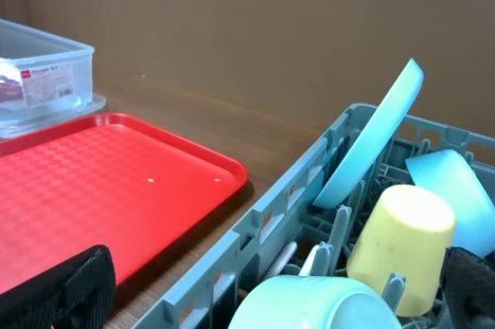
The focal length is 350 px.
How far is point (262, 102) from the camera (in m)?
0.700
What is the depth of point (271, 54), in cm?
65.7
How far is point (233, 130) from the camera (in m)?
0.606
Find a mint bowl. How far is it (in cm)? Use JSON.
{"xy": [313, 303], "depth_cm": 16.2}
